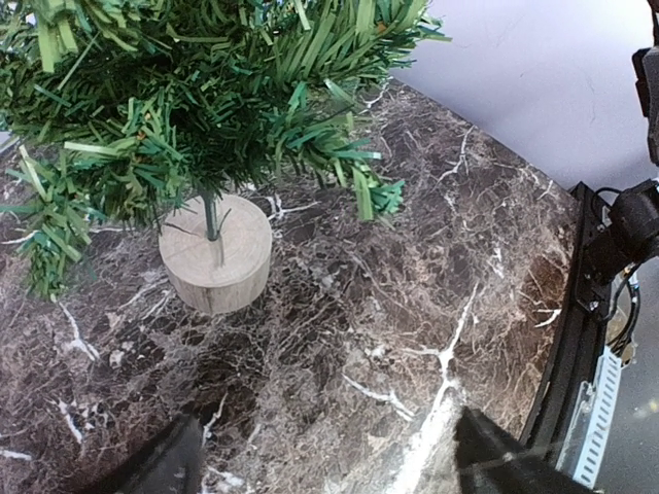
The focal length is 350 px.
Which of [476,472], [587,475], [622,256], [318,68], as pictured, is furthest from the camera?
[622,256]

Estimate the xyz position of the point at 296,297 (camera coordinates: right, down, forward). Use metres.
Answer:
(-0.022, 0.044, 0.314)

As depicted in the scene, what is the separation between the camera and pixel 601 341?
34.3 centimetres

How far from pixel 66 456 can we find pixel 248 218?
0.255m

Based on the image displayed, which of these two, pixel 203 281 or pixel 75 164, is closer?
pixel 75 164

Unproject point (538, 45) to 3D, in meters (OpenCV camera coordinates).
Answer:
(0.368, -0.343, 0.452)

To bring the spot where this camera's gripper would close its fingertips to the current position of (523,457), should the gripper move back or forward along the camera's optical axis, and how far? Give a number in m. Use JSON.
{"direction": "back", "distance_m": 0.036}

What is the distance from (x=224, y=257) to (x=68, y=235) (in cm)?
17.7

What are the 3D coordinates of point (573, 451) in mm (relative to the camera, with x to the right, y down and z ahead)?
(261, 210, 258)

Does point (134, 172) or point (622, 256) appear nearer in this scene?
point (134, 172)

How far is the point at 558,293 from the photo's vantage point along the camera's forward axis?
0.372 metres

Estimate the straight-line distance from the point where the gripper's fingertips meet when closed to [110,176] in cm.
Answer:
10.2

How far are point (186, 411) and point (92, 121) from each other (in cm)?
21.8

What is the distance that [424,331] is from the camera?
1.036ft

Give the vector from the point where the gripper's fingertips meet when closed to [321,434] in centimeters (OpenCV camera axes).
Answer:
(-0.2, 9.1, 15.7)

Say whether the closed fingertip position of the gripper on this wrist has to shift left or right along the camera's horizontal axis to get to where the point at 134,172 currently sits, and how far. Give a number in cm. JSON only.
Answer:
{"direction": "left", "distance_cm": 5.8}

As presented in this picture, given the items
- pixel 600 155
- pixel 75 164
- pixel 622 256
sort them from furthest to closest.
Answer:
pixel 600 155, pixel 622 256, pixel 75 164

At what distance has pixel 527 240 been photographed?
1.361 ft

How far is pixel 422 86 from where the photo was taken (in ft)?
2.125

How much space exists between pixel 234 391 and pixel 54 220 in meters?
0.210

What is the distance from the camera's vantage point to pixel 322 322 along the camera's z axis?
0.999ft

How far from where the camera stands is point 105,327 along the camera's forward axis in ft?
0.859

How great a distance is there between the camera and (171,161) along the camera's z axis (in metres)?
0.098

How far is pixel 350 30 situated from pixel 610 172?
0.663 metres

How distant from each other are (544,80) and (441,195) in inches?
13.04

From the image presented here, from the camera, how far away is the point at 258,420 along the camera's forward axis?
24.8 cm

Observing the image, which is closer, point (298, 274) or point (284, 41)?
point (284, 41)
